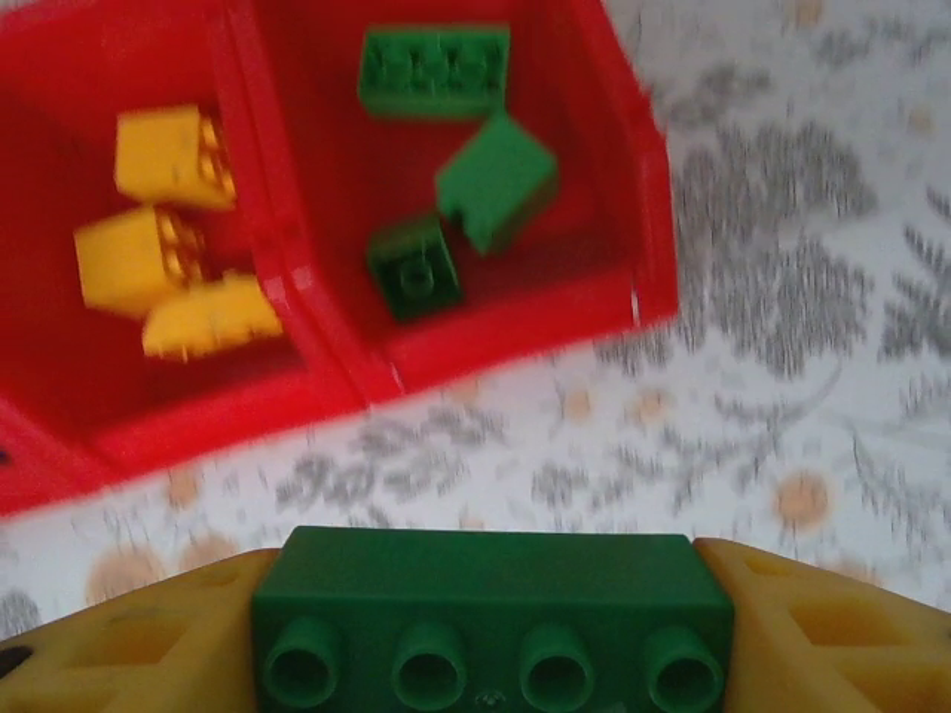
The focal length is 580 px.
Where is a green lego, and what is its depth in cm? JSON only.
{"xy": [443, 73], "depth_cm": 24.7}
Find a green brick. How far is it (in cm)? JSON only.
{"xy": [375, 620], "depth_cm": 7.3}
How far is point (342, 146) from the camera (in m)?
0.258
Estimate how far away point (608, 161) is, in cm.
20.2
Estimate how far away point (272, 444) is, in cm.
25.8
